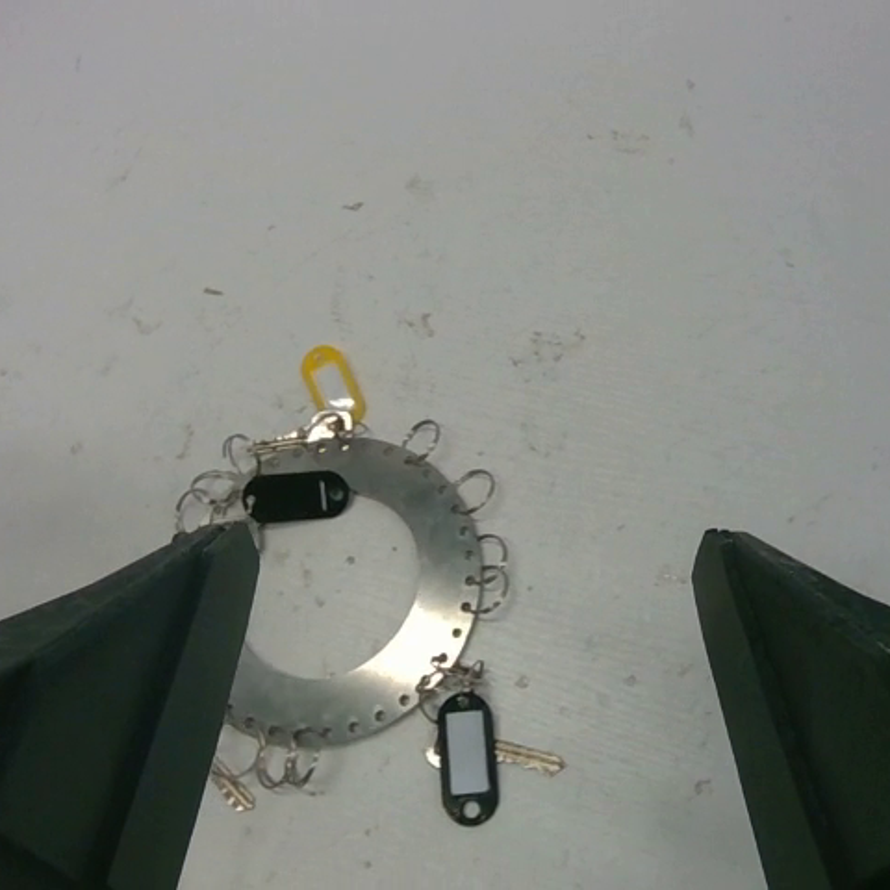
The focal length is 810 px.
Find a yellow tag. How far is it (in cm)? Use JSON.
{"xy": [323, 356], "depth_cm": 41.0}
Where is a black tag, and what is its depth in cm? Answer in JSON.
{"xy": [284, 495], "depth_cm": 37.0}
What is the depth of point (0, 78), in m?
0.57
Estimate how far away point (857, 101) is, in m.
0.44
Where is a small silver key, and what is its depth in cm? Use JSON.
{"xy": [520, 755], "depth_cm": 31.1}
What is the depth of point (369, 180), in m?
0.47
